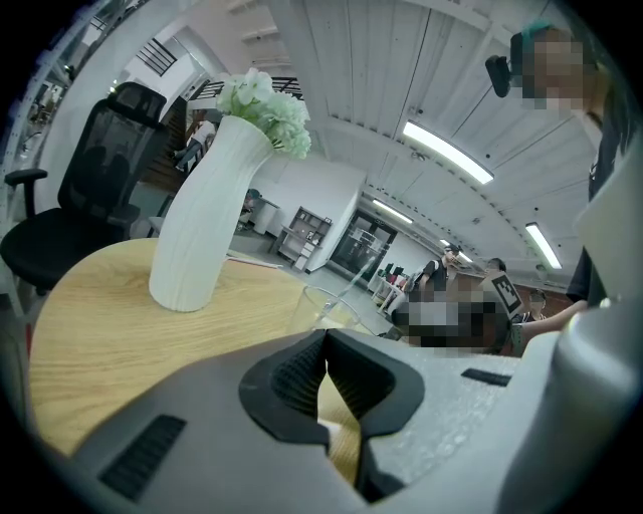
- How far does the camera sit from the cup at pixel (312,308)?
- 0.6 feet
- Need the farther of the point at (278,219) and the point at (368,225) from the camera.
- the point at (368,225)
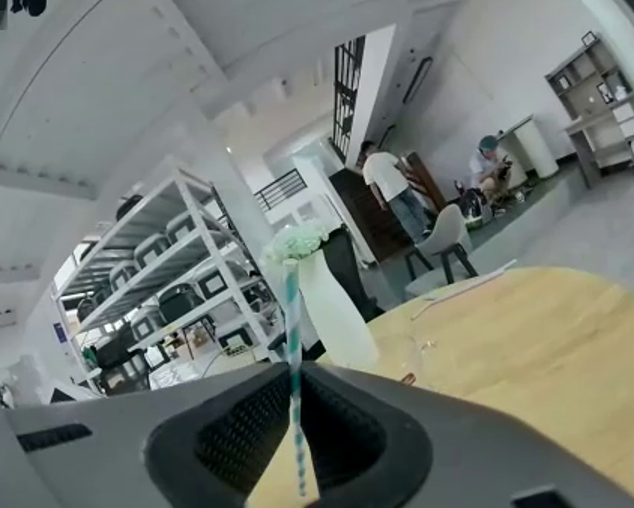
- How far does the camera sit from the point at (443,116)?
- 11.7 feet
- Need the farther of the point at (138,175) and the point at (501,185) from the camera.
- the point at (501,185)
